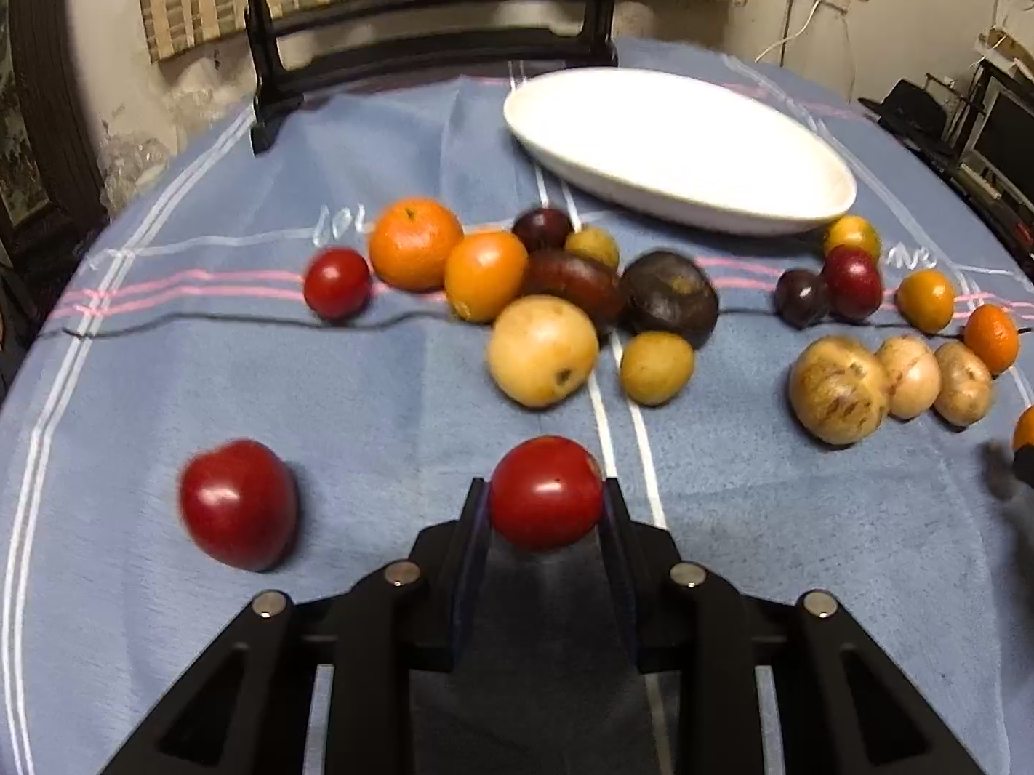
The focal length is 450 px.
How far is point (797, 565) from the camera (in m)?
0.13
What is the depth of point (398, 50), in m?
0.34
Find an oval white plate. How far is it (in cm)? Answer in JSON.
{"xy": [681, 147], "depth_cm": 29.5}
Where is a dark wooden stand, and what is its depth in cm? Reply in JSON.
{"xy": [267, 60], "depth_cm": 29.3}
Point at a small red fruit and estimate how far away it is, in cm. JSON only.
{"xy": [547, 493], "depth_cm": 10.3}
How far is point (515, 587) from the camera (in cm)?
12.4
